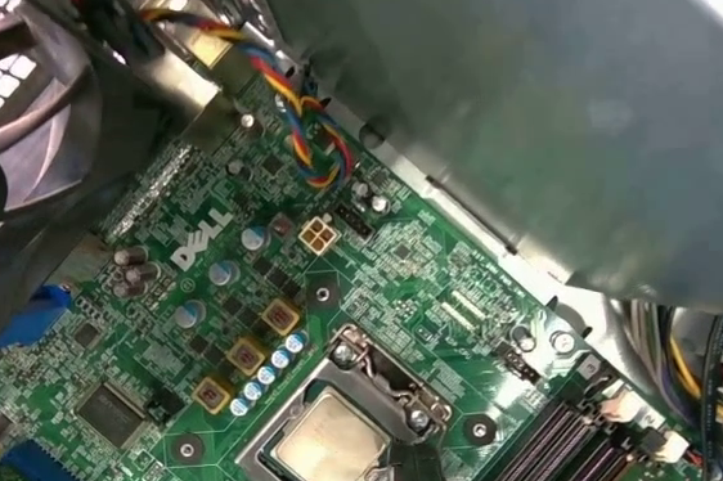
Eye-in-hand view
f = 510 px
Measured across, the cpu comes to 3.0 cm.
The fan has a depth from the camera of 13.0 cm.
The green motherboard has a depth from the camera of 18.5 cm.
